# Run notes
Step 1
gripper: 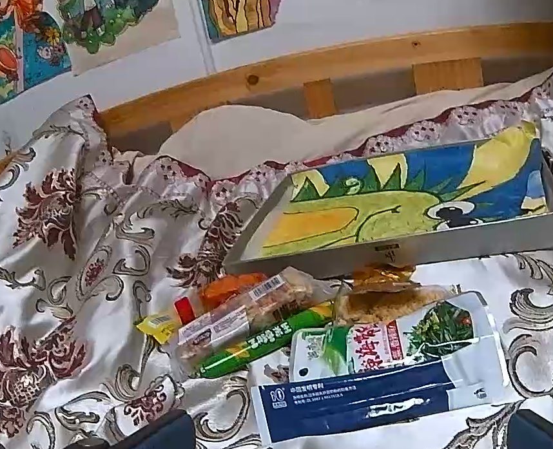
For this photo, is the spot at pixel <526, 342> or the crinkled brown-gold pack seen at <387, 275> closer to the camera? spot at pixel <526, 342>
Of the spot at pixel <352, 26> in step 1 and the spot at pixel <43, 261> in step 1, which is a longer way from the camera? spot at pixel <352, 26> in step 1
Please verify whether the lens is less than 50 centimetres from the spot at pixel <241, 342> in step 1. yes
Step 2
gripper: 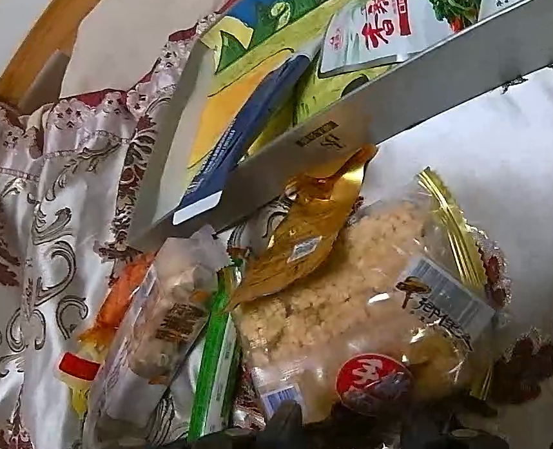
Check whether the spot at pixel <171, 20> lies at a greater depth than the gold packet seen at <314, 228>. yes
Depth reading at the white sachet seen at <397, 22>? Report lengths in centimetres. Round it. 24
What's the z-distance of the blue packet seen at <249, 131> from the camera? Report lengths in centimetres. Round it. 27
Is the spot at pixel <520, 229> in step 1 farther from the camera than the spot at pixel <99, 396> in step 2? yes
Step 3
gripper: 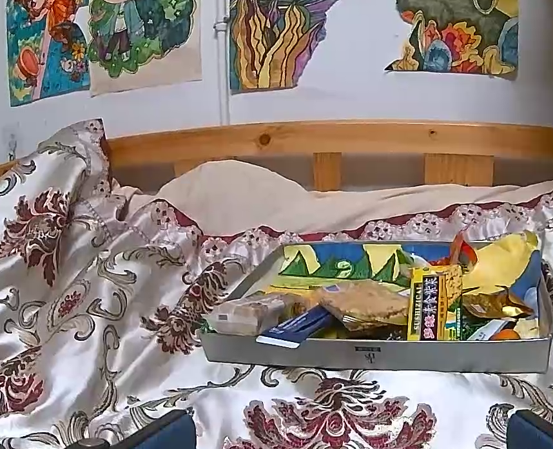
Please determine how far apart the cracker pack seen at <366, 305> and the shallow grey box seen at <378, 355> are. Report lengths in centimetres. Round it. 6
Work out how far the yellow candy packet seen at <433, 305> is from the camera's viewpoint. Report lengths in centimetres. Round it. 44
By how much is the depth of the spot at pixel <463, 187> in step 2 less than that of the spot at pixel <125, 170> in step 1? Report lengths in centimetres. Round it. 62
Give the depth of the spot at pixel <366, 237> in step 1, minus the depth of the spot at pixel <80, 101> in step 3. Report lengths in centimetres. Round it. -43
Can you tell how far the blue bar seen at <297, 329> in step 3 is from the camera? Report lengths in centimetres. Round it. 46
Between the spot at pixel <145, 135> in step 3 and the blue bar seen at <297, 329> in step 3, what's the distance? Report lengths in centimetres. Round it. 58
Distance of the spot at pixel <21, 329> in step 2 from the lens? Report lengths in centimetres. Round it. 48
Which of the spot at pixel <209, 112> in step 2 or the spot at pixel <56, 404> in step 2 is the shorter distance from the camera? spot at pixel <56, 404> in step 2
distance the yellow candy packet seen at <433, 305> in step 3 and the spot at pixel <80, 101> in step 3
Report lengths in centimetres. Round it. 86
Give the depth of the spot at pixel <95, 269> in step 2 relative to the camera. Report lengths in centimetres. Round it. 43
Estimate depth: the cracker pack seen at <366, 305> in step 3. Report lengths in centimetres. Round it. 47
